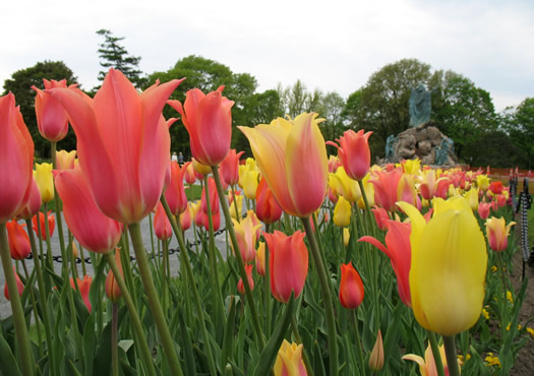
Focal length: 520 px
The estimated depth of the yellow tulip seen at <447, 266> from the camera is 10.8 inches.
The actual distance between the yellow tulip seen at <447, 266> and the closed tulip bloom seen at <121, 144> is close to 7.4 inches.
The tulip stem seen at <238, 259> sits 17.6 inches from the camera.
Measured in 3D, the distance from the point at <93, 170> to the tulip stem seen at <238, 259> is 7.4 inches.
